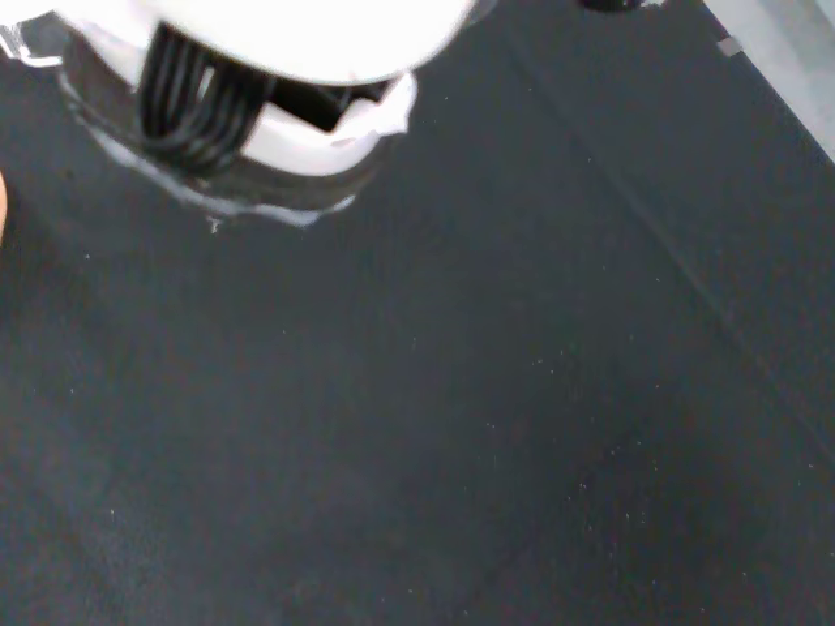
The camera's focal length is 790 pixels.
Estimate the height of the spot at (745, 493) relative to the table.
0 millimetres
